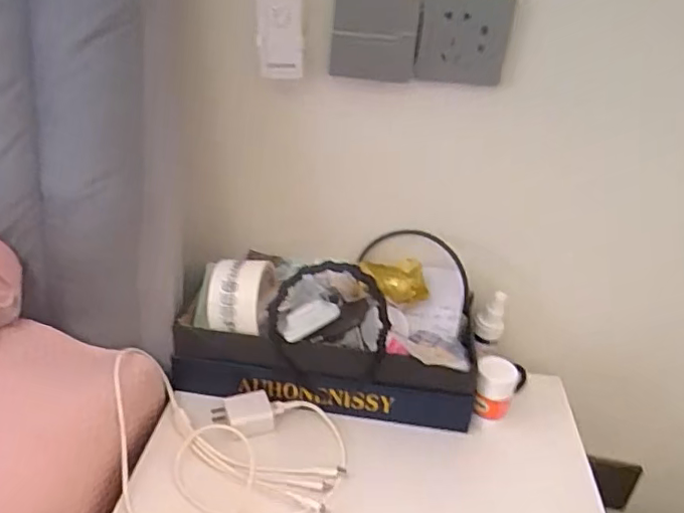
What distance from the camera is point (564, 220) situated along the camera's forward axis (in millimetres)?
707

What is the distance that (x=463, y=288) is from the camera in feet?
2.288

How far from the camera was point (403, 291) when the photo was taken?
0.680 meters

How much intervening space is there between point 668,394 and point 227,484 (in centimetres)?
62.0

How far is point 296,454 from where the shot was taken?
60.1cm

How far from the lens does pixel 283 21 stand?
57.1cm

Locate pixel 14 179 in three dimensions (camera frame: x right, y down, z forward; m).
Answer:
(-0.366, -0.086, 0.613)

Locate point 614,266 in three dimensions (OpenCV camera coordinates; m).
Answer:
(0.340, 0.012, 0.736)

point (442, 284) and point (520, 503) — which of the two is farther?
point (442, 284)

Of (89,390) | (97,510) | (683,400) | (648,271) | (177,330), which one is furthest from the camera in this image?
(683,400)

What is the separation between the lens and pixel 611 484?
0.858m

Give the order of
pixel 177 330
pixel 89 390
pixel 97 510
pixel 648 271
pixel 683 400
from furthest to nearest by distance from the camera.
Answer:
pixel 683 400 → pixel 648 271 → pixel 177 330 → pixel 89 390 → pixel 97 510

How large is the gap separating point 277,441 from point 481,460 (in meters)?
0.226

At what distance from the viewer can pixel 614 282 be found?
74.8 centimetres

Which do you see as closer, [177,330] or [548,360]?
[177,330]

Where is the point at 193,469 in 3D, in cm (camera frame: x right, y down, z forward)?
(-15.5, 22.2, 58.3)

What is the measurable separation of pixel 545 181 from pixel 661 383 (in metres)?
0.355

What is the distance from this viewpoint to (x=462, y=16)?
600mm

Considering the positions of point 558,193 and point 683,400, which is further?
point 683,400

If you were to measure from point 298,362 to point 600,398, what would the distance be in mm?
473

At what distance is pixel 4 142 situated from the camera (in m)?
0.606

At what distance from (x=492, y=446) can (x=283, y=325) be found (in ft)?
0.903

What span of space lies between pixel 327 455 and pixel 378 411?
0.278 ft
